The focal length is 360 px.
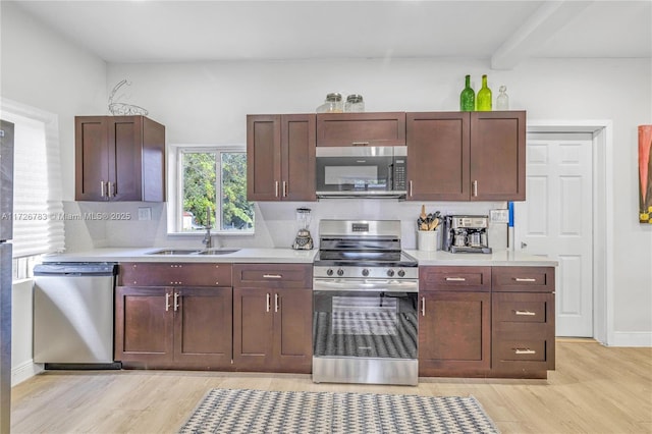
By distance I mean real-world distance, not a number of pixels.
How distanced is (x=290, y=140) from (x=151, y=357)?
204cm

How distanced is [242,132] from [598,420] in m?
3.42

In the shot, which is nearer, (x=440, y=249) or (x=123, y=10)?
(x=123, y=10)

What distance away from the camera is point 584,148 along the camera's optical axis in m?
3.49

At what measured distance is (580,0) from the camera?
230cm

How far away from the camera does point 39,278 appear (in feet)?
9.08

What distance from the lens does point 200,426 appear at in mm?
2086

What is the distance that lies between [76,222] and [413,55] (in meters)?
3.38

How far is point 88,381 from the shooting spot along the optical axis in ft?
8.70

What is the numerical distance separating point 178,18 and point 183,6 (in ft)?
0.63

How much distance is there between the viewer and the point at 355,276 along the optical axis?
8.66 ft

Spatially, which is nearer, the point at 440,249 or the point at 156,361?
the point at 156,361

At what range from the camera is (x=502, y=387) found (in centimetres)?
257

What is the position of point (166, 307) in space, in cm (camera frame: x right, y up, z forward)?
(-122, -69, 278)

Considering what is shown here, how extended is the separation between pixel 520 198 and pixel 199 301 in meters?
2.69

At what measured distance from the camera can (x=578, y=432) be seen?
205 cm

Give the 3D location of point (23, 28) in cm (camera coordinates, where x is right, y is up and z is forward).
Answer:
(-222, 139, 267)

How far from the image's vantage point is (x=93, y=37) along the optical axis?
3.06 meters

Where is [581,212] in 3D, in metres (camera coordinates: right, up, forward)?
(2.46, 0.04, 3.51)

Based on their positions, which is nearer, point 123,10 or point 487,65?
point 123,10

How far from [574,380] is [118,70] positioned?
473 cm
